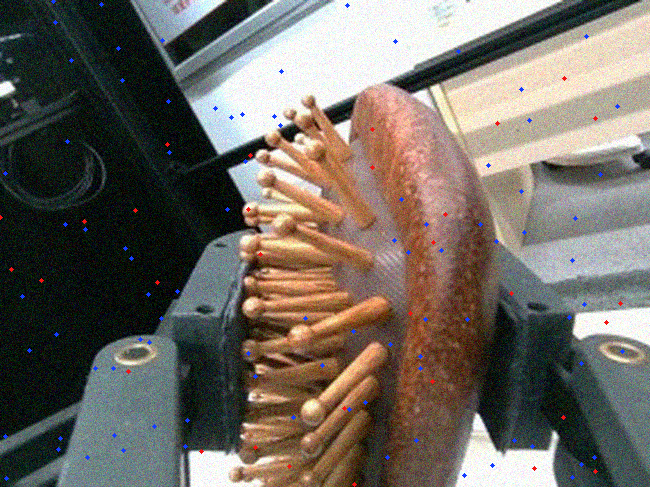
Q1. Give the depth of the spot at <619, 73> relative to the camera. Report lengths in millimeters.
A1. 1089 mm

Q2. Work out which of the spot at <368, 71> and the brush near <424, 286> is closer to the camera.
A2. the brush near <424, 286>

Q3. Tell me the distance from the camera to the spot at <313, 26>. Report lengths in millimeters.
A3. 1265 mm

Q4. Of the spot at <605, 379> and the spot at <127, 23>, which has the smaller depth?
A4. the spot at <605, 379>

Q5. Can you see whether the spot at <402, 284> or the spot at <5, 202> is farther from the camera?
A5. the spot at <5, 202>

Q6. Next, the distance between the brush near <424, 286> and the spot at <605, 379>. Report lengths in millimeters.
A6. 28 mm

